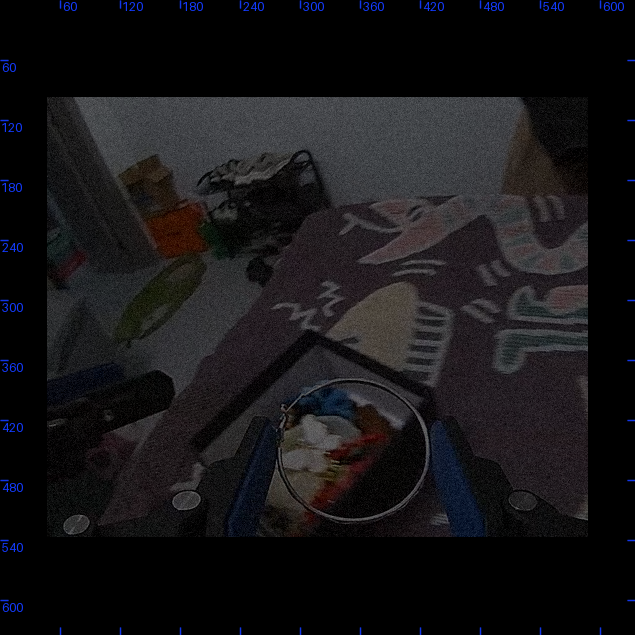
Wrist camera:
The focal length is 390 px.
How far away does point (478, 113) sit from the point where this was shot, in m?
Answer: 1.33 m.
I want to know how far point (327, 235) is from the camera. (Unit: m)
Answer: 0.46 m.
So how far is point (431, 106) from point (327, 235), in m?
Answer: 1.30 m.
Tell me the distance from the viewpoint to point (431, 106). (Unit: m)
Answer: 1.40 m.
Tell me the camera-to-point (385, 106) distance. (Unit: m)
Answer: 1.48 m.
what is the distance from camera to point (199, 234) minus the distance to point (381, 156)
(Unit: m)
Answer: 0.68 m.
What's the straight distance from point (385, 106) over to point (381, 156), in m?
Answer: 0.25 m.
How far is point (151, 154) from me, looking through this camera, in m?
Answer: 2.19 m.
